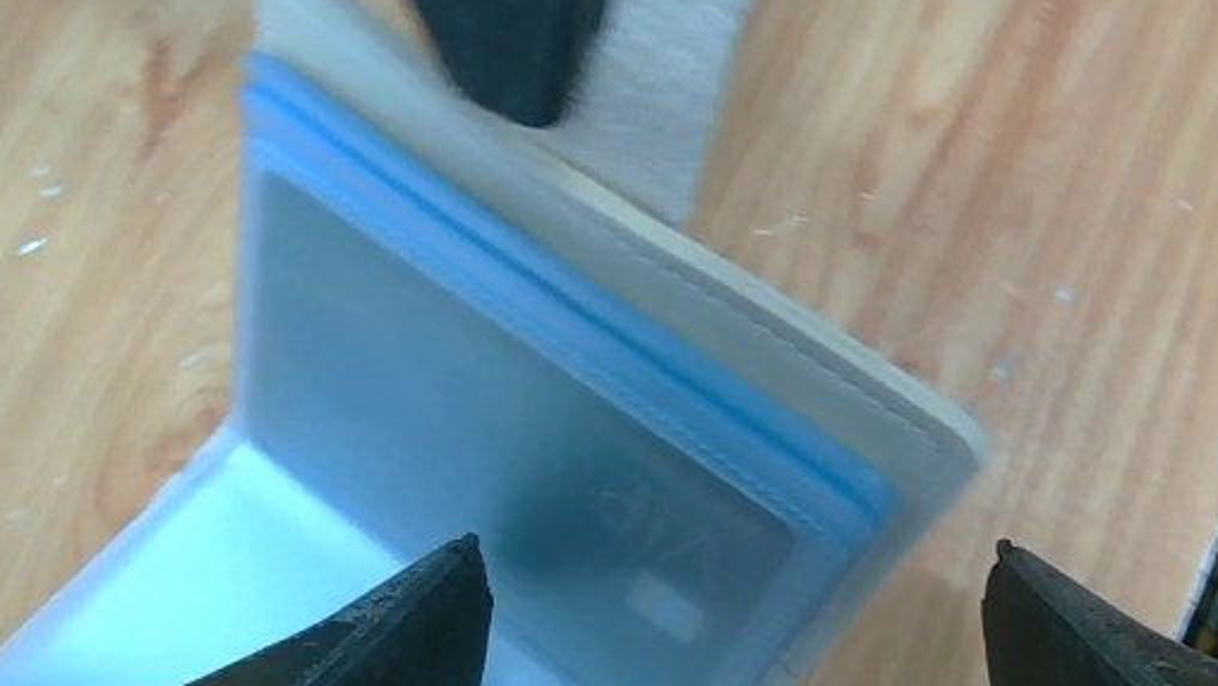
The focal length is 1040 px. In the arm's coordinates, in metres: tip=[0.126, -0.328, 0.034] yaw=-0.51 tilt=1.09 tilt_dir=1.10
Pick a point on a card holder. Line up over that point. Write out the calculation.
Card holder: at (504, 413)
Spot straight below the gripper: (738, 567)
Offset right in the picture ≈ -0.028 m
Offset up in the picture ≈ 0.017 m
Picture right, in the arm's axes = (cos(yaw), sin(yaw)) = (cos(-0.51), sin(-0.51)) = (0.873, -0.488)
Picture up, in the arm's axes = (-sin(yaw), cos(yaw)) = (0.488, 0.873)
Move = offset right × picture right + offset up × picture up = -0.028 × (0.873, -0.488) + 0.017 × (0.488, 0.873) = (-0.016, 0.029) m
Target = tip + move = (0.126, -0.328) + (-0.016, 0.029) = (0.110, -0.299) m
Length of the move = √((-0.016)² + 0.029²) = 0.033 m
Lined up before the move (within 0.02 m)? 0.033 ≥ 0.02, so no
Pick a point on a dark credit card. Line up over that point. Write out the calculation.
Dark credit card: at (540, 497)
Spot straight below the gripper: (738, 567)
Offset right in the picture ≈ -0.026 m
Offset up in the picture ≈ 0.008 m
Picture right, in the arm's axes = (cos(yaw), sin(yaw)) = (cos(-0.51), sin(-0.51)) = (0.873, -0.488)
Picture up, in the arm's axes = (-sin(yaw), cos(yaw)) = (0.488, 0.873)
Move = offset right × picture right + offset up × picture up = -0.026 × (0.873, -0.488) + 0.008 × (0.488, 0.873) = (-0.019, 0.020) m
Target = tip + move = (0.126, -0.328) + (-0.019, 0.020) = (0.107, -0.308) m
Length of the move = √((-0.019)² + 0.020²) = 0.028 m
Lined up before the move (within 0.02 m)? 0.028 ≥ 0.02, so no
